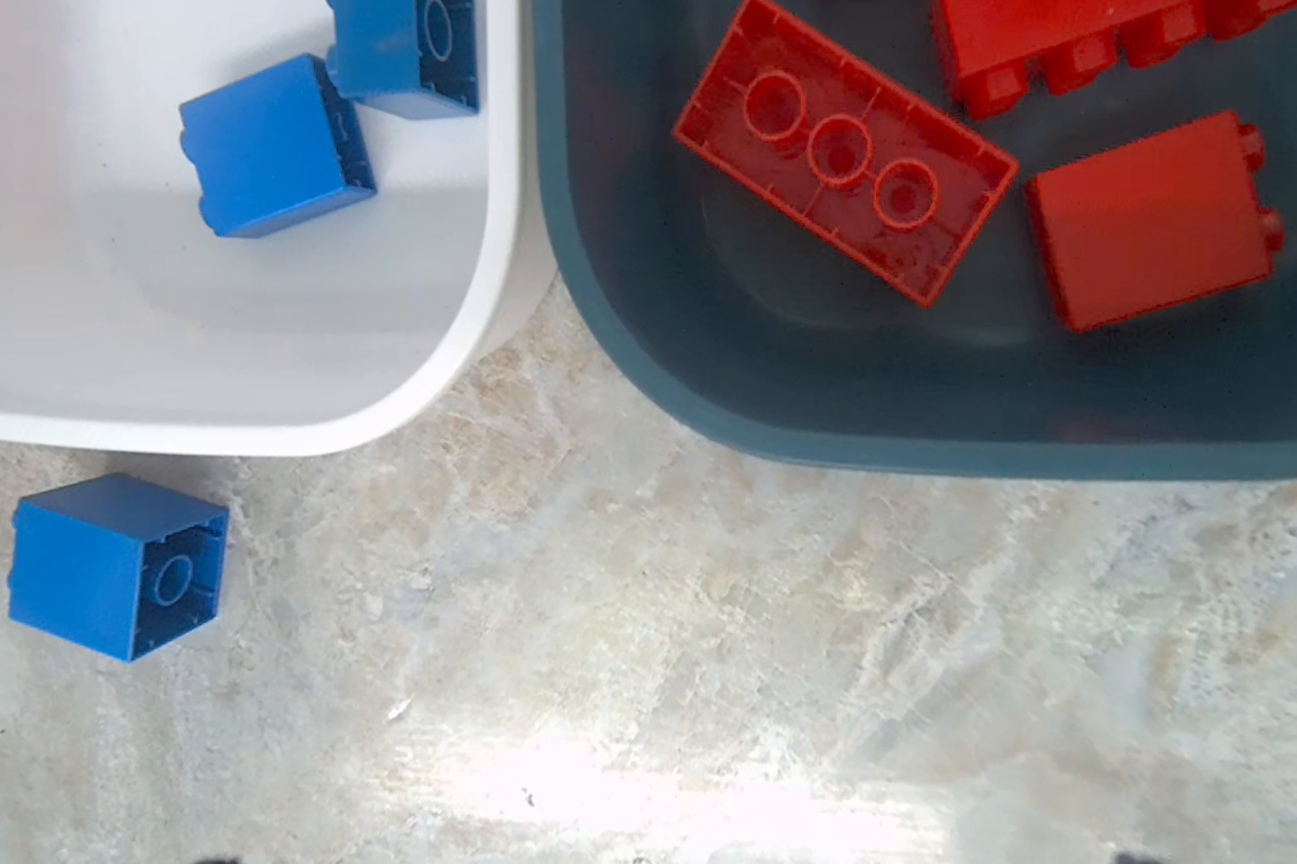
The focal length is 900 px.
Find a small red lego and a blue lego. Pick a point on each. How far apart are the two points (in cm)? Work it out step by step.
Small red lego: pixel (1151, 226), depth ≈ 18.1 cm
Blue lego: pixel (113, 545), depth ≈ 22.7 cm
Offset across the image ≈ 24.6 cm
Depth offset = 22.7 - 18.1 = 4.6 cm
Total distance = sqrt(offset across the image^2 + depth offset^2) = sqrt(24.6^2 + 4.6^2) = 25.0 cm
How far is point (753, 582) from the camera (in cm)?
22.5
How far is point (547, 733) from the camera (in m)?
0.242
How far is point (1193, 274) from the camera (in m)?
0.180
